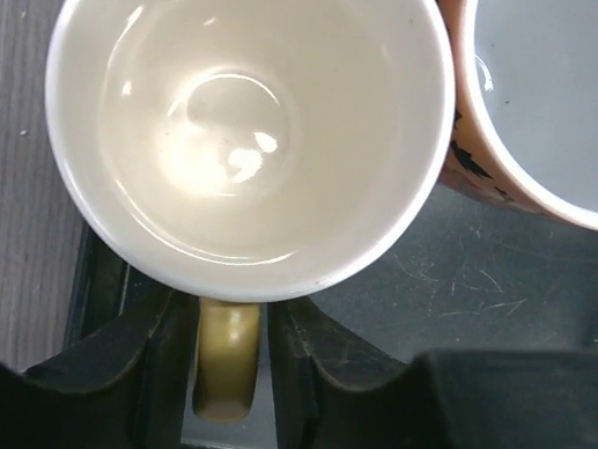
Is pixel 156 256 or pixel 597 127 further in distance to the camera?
pixel 597 127

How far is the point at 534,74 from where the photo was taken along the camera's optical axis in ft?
0.624

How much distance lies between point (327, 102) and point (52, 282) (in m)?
0.140

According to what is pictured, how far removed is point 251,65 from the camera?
11.4cm

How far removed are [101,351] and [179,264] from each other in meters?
0.024

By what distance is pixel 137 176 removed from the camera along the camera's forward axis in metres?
0.102

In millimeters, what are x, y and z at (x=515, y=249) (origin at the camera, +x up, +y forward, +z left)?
(-10, 224, -91)

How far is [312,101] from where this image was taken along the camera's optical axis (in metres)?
0.114

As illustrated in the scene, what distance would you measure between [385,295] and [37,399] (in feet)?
0.611

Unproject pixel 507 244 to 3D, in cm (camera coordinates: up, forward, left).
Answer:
(-0.8, 22.3, -8.7)

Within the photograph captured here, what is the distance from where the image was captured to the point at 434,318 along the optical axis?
8.70 inches

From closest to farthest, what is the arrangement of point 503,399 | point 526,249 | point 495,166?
point 503,399, point 495,166, point 526,249

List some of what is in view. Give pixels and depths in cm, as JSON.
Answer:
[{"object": "yellow mug", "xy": [250, 112], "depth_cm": 11.6}, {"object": "floral mug", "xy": [592, 79], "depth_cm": 16.5}]

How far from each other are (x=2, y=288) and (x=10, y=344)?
23 mm

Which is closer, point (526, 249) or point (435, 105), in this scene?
point (435, 105)

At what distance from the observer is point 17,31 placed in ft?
0.582

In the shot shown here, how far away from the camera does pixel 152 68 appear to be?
0.105 metres

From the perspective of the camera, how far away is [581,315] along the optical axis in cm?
23.3
